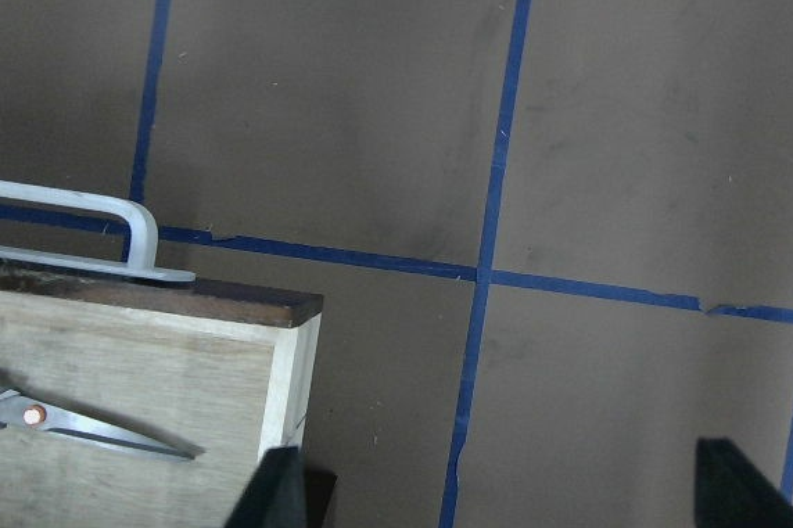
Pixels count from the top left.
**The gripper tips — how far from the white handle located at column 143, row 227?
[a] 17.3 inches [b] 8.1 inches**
b

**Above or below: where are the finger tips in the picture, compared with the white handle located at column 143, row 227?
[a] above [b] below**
b

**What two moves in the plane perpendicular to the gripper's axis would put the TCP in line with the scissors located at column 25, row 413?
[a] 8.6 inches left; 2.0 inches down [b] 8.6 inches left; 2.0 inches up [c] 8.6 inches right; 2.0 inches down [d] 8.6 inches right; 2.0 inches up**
a

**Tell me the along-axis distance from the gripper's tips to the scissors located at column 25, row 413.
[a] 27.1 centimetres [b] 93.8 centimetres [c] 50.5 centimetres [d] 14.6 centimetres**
d

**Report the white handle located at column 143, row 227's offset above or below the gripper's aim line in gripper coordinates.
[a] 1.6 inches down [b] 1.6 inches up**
b

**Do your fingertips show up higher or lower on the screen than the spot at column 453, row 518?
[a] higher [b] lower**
a

